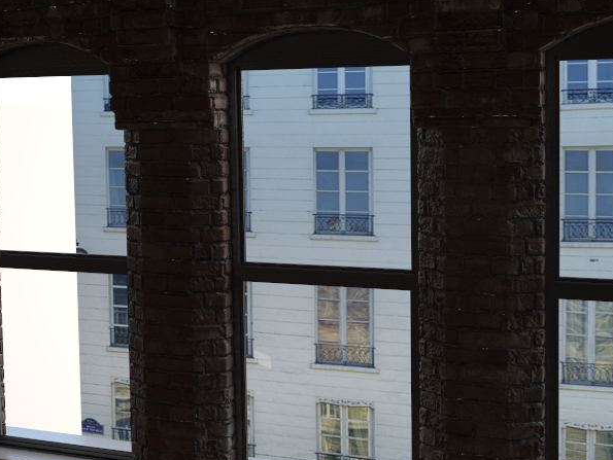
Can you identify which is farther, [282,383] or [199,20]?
[282,383]

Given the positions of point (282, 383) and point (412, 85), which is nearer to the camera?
point (412, 85)

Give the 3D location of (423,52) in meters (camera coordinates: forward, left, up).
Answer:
(3.75, -0.49, 0.74)

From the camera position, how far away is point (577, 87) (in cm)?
377

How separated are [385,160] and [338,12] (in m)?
0.70

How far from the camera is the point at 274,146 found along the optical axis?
429cm

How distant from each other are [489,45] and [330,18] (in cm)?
72

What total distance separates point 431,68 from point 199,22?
1.10 meters

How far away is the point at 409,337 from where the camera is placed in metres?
4.15

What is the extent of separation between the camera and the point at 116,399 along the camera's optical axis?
4752mm

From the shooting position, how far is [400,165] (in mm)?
4089

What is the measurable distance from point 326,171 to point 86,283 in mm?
1436

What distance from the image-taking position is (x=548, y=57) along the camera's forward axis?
3.76 m

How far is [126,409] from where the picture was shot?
186 inches

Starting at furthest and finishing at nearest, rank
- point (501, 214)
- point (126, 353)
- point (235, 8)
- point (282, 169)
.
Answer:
point (126, 353) > point (282, 169) > point (235, 8) > point (501, 214)

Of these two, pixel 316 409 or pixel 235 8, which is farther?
pixel 316 409

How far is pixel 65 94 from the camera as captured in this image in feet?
15.3

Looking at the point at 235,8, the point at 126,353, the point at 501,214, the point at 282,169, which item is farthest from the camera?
the point at 126,353

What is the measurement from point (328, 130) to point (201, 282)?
0.93 metres

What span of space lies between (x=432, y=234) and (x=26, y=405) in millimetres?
2465

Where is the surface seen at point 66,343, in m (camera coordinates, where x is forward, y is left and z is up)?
(4.82, 1.25, -0.59)

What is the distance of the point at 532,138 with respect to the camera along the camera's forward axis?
3729 mm

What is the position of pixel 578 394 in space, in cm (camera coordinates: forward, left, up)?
(392, -115, -70)
